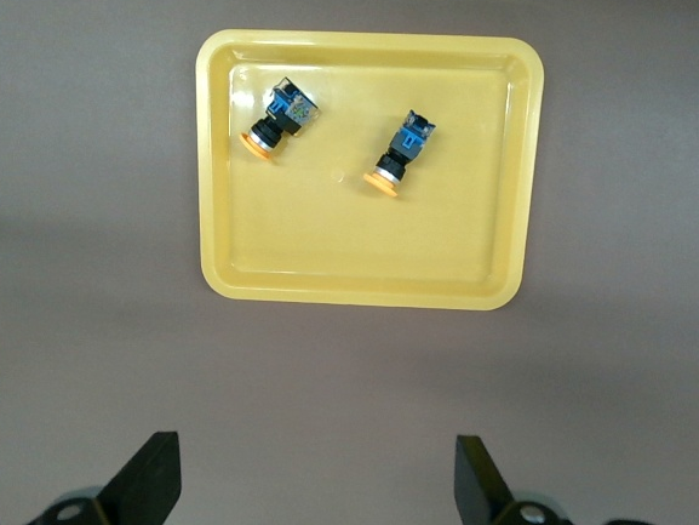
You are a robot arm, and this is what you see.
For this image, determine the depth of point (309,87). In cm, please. 48.6
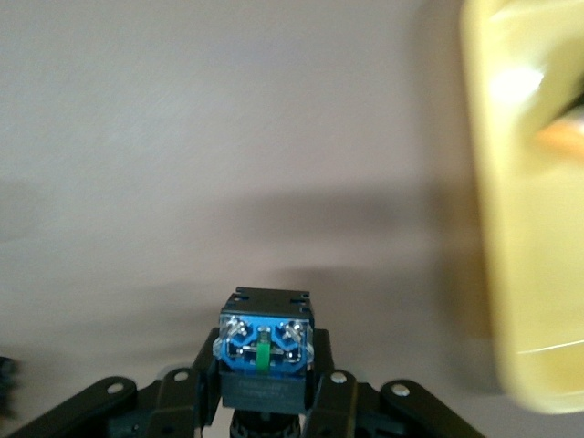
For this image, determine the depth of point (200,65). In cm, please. 19.8
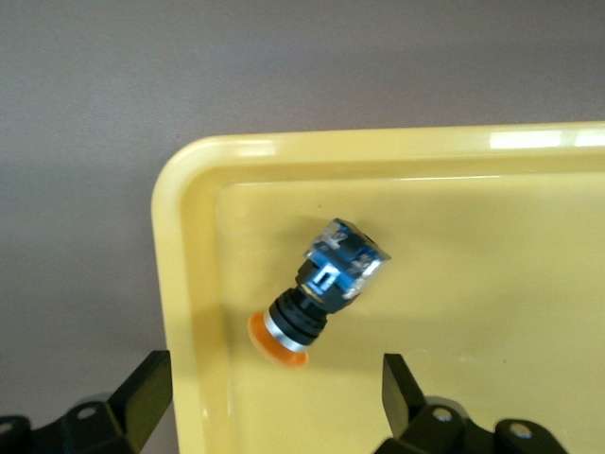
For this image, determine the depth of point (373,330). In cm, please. 22.0
